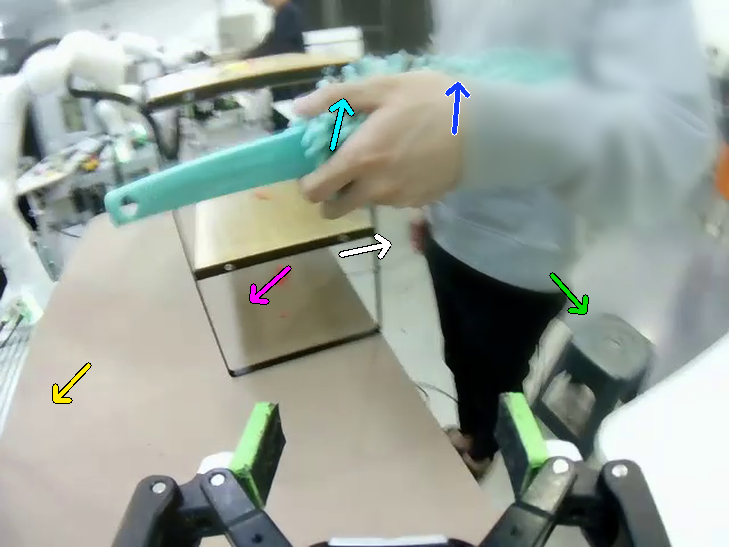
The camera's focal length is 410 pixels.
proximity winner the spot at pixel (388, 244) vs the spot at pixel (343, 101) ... the spot at pixel (343, 101)
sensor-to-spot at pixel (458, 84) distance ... 10 inches
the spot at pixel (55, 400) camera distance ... 18 inches
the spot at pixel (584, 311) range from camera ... 68 inches
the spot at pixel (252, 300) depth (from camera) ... 25 inches
